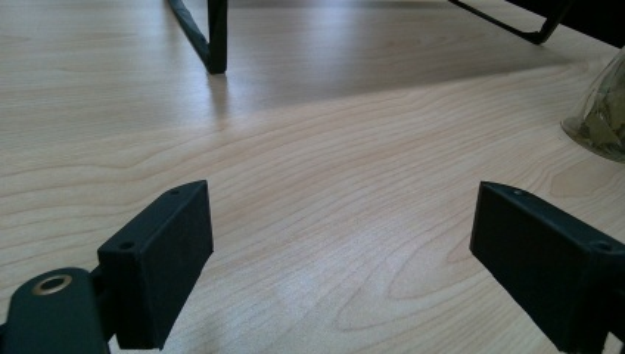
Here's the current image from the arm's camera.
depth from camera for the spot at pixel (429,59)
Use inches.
Approximately 15.3in.
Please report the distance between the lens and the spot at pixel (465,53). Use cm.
Depth: 41.8cm.
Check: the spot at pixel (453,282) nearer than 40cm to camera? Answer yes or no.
Yes
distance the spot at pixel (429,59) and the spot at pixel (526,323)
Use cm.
About 31.9cm, straight-line.
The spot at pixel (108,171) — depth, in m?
The spot at pixel (108,171) sits about 0.184m away.
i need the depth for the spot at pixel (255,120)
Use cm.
Depth: 24.5cm.
